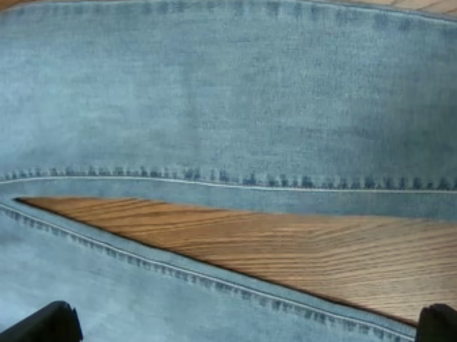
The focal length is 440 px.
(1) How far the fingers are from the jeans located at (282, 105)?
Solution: 24.5 centimeters.
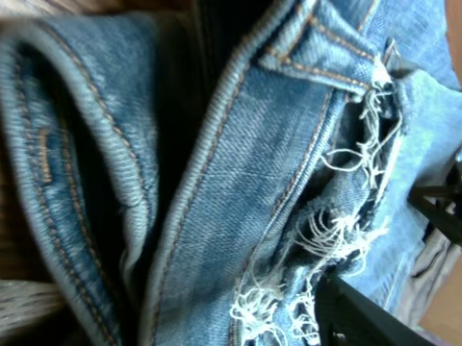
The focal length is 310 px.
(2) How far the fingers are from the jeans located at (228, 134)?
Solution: 5.0 centimeters.
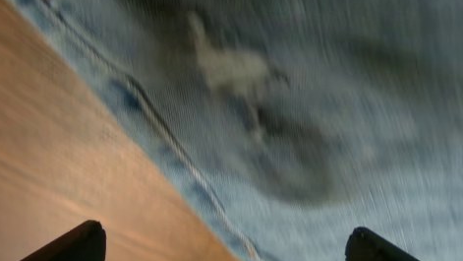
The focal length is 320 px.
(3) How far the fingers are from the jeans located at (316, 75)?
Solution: 5.9 centimeters.
